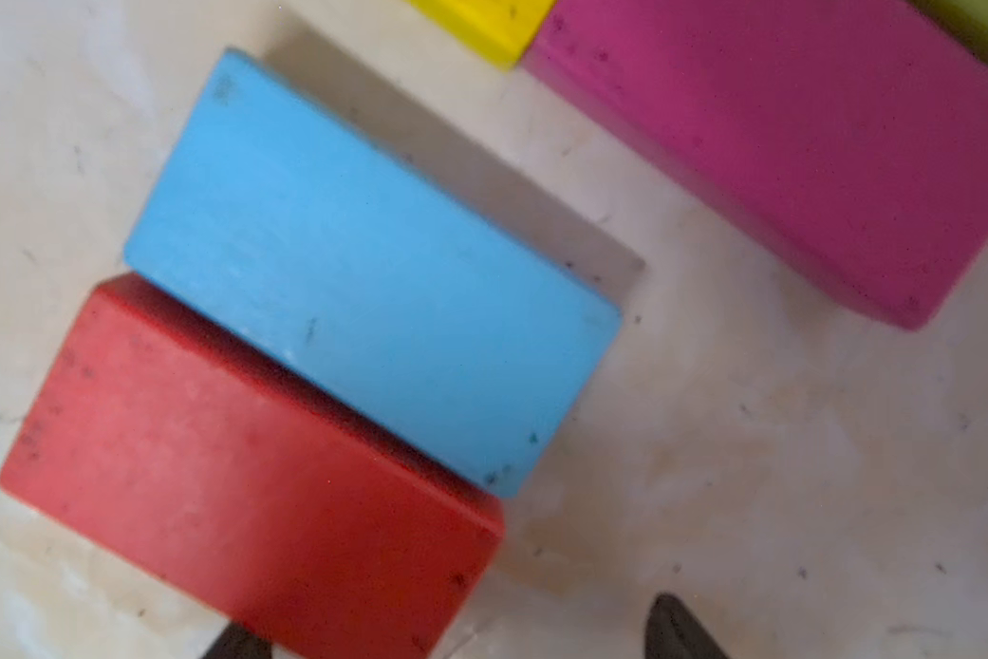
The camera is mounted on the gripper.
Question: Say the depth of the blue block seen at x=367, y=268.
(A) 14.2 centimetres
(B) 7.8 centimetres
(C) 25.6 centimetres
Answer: B

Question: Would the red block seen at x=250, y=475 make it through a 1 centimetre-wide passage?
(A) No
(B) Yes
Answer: A

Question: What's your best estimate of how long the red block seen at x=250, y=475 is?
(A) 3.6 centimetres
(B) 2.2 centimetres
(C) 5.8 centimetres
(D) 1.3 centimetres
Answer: C

